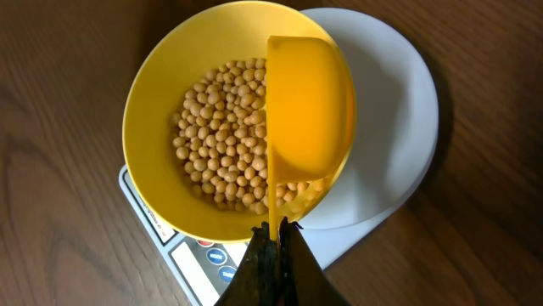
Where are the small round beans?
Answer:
In the bowl
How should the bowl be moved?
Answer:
Keep it level to avoid spilling
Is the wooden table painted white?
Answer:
No, the wooden table is dark brown.
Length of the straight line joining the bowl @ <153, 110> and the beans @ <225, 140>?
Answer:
4.4 cm
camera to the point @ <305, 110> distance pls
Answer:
9.8 cm
